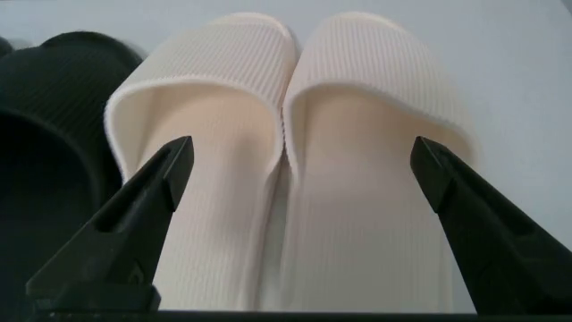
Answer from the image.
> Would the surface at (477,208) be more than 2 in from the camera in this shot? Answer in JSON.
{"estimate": true}
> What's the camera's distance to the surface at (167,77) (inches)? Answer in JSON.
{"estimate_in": 6.3}
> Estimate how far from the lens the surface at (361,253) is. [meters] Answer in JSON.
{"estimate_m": 0.180}
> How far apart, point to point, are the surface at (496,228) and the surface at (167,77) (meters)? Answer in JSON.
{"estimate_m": 0.161}
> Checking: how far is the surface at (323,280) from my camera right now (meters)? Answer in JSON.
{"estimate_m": 0.174}
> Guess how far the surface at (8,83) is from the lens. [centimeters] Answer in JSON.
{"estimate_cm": 16.6}
